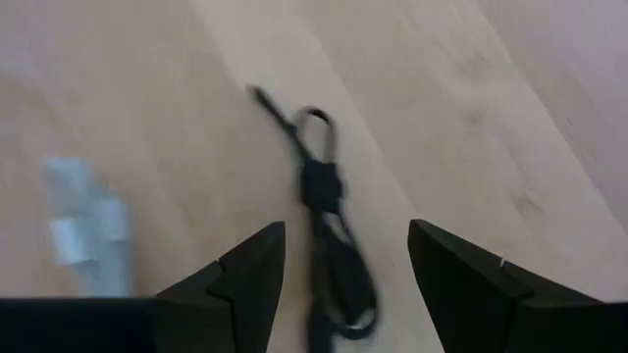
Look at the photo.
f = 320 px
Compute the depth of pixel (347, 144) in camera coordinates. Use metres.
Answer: 0.151 m
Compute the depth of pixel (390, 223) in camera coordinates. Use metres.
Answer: 0.146 m
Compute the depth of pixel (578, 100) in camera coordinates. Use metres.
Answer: 0.172 m
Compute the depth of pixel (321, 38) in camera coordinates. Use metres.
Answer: 0.162 m
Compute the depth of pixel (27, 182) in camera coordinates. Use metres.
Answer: 0.132 m
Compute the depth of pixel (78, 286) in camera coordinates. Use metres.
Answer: 0.126 m
